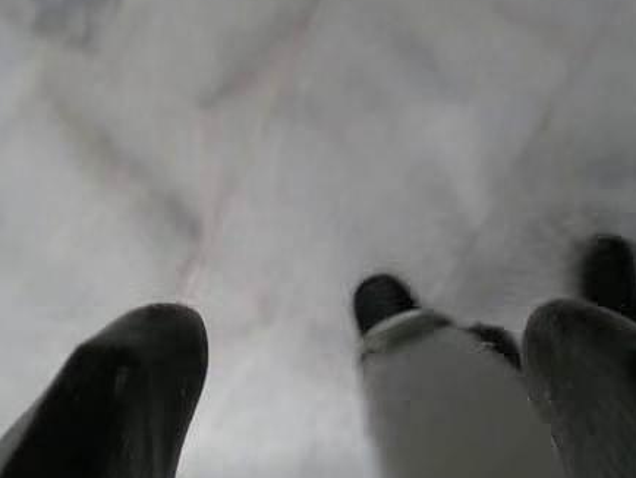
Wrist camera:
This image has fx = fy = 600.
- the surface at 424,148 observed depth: 640 mm.
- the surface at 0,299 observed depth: 668 mm.
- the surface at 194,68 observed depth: 658 mm.
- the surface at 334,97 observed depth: 646 mm.
